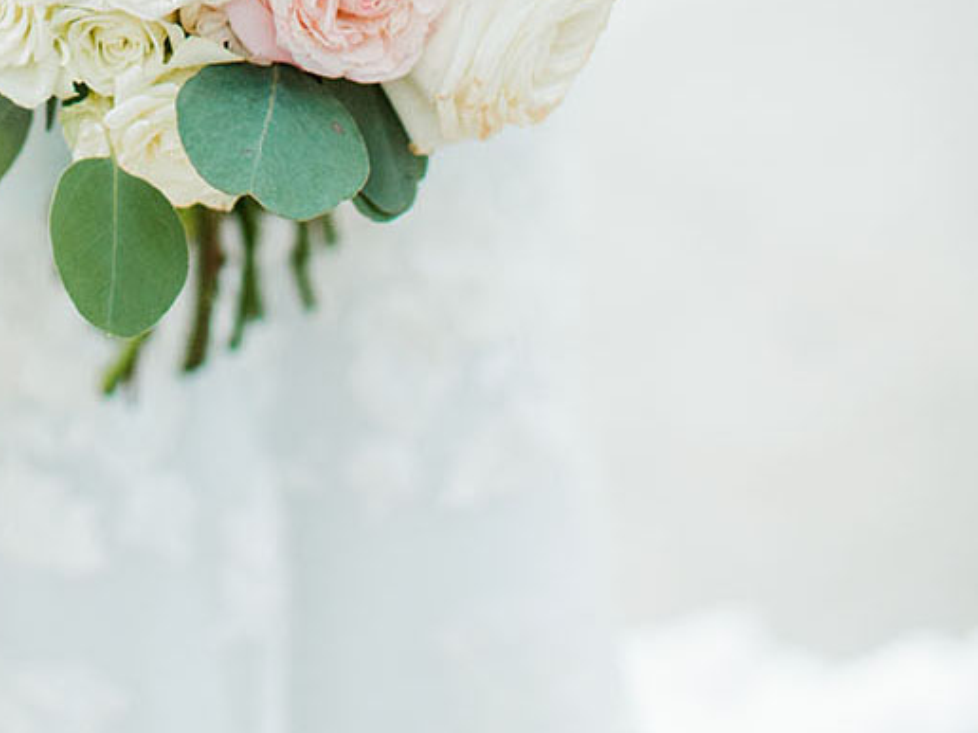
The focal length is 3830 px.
Would you say the eucalyptus stem at x=203, y=285 or the round green leaf at x=273, y=137 is farther from the camera?
eucalyptus stem
Please tell me the depth of pixel x=404, y=411 as seen from the camera. (in m)
1.47
How far do you reckon the round green leaf at x=273, y=137 is from pixel x=484, y=360? (in m)
0.42
So how far away from us is pixel x=108, y=565 in this picture? (in m)
1.43
What's the length of the vector from pixel x=482, y=313 to the eucalyptus stem at x=203, y=285? (in m)
0.20
What is the depth value of pixel x=484, y=360? (in m)
1.48
Roughly how far is pixel x=108, y=565 from pixel x=404, y=411 in the actual scene? (in m)
0.13
